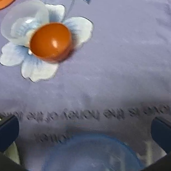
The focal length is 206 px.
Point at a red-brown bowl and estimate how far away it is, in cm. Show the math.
Position in the image: (51, 42)
Edge pixels: (35, 55), (70, 30)
Apparent span = √((70 - 35)² + (55 - 30)²) = 43 px
Actual span ≈ 6.4 cm
Depth = focal length × actual span / apparent span = 206 × 6.4 / 43 = 30.7 cm
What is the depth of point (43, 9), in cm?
38.1
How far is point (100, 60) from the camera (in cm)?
30.0
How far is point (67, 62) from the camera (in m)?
0.312
